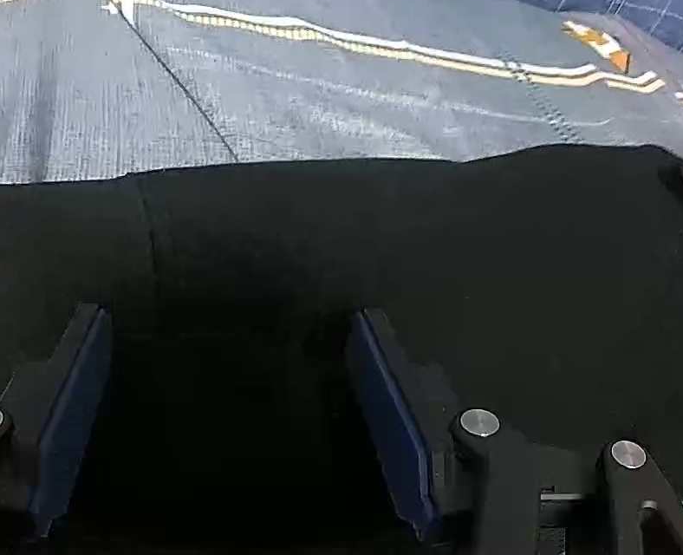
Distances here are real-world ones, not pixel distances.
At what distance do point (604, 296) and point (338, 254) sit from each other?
101 millimetres

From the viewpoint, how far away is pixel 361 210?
0.503 ft

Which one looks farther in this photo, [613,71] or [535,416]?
[613,71]

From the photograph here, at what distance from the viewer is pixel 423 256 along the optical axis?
15.4cm

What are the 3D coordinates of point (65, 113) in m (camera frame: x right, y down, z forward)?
(-0.108, -0.064, 0.183)

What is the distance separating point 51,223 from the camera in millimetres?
122

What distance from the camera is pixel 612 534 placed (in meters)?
0.063

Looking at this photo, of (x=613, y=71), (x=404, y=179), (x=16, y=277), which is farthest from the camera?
(x=613, y=71)

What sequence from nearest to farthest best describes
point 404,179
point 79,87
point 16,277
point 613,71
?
point 16,277
point 404,179
point 79,87
point 613,71

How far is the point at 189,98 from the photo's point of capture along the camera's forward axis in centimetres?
20.4

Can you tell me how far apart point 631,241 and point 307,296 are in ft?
0.460

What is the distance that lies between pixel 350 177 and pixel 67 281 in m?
0.086

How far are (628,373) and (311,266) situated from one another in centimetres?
11.4

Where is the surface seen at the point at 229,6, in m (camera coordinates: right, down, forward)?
(-0.055, -0.142, 0.250)

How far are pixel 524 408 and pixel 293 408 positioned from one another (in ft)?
0.219

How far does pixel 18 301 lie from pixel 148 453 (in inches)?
1.92

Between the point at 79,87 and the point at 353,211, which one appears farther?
the point at 79,87

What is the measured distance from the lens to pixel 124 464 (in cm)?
11.1

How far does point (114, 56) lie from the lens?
0.208m

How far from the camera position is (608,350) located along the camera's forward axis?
0.163 meters

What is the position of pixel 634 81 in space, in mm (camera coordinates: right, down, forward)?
(237, -137, 353)

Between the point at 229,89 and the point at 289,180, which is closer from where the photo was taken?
the point at 289,180

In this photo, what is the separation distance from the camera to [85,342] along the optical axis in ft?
0.306
